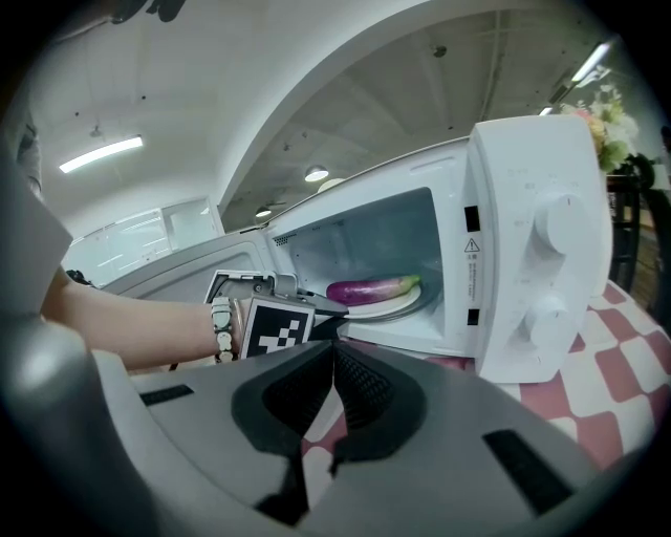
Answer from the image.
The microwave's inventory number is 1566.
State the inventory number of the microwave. It is 1566.
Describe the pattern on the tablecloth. The tablecloth has a checkered pattern of dusty red and white squares.
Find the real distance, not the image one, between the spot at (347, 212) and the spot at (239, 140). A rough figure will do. 2.37 meters.
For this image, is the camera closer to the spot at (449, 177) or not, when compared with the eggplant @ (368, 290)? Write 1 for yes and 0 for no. 1
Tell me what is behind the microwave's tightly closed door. The microwave's door is actually open.
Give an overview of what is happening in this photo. A person's arm reaches toward an open white microwave, holding a gripper-like device with a black-and-white square marker next to a purple, eggplant-like item inside. The microwave sits on a covered table in a bright room with white walls and ceiling lights. Another gripper's jaws fill the foreground, and flowers stand at the upper right.
